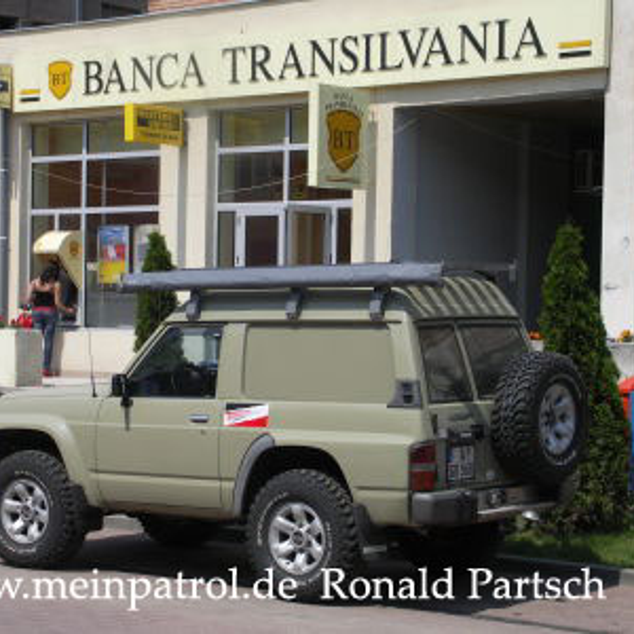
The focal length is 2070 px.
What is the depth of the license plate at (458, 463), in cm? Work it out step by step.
Edges: (460, 445), (460, 481)
Actual size ≈ 22.1 cm
Apparent size = 481 - 445 = 36 px
Distance = focal length * actual size / apparent size = 2070 * 22.1 / 36 = 1270.8 cm
